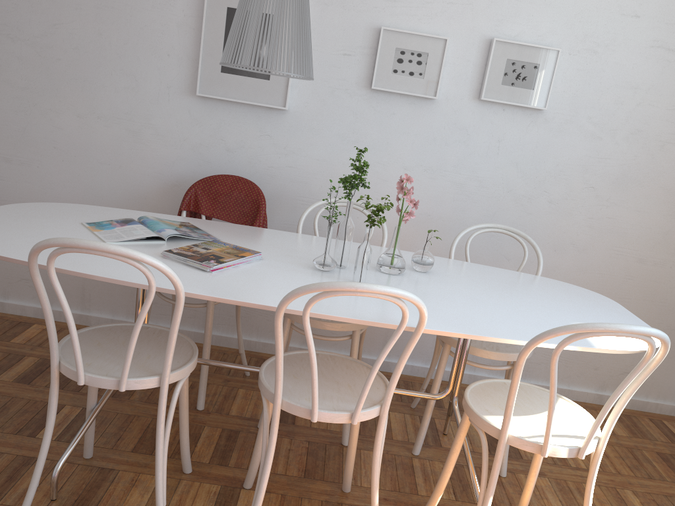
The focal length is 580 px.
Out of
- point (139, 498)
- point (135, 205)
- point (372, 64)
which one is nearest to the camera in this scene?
point (139, 498)

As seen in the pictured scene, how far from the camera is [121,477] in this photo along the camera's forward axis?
6.46 feet

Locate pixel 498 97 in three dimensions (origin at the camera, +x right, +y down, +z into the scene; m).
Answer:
(0.75, -0.77, 2.71)

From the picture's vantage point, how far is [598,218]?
2892 mm

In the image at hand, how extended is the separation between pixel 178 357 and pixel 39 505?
63 centimetres

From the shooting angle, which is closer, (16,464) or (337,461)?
(16,464)

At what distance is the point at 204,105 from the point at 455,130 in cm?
121

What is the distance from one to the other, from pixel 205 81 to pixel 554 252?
74.4 inches

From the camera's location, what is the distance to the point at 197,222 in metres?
2.35

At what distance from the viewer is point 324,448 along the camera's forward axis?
2325 mm

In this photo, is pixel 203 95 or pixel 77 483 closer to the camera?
pixel 77 483

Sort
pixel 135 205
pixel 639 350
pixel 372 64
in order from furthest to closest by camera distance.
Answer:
pixel 135 205
pixel 372 64
pixel 639 350

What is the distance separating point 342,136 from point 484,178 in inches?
28.4

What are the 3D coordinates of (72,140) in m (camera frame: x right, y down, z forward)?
(-1.29, -0.60, 2.85)

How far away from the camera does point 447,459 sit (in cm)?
193

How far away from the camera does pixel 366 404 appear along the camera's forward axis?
1657 mm

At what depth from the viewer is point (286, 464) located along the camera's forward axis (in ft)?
7.15

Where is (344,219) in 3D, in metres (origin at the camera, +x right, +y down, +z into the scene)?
(0.02, -0.15, 1.98)

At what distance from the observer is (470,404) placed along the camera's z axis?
175 centimetres

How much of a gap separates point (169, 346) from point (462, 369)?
1031 millimetres

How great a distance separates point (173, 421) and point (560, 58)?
234 centimetres

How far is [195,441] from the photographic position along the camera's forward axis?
2231 mm

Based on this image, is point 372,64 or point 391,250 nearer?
point 391,250
